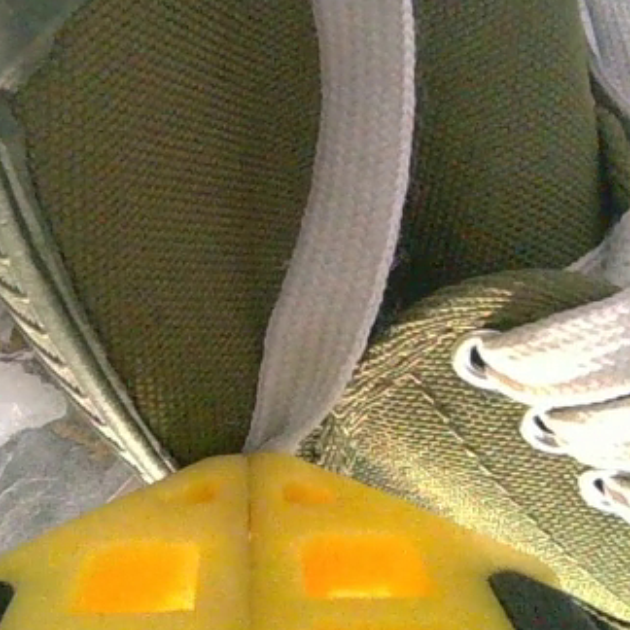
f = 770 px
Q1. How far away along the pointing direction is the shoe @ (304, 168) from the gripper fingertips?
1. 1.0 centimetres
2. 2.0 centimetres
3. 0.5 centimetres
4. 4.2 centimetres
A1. 2

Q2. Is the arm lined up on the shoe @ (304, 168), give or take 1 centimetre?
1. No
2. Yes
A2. 1

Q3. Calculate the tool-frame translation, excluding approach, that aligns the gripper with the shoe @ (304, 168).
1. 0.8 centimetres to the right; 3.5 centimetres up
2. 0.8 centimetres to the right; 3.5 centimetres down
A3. 1

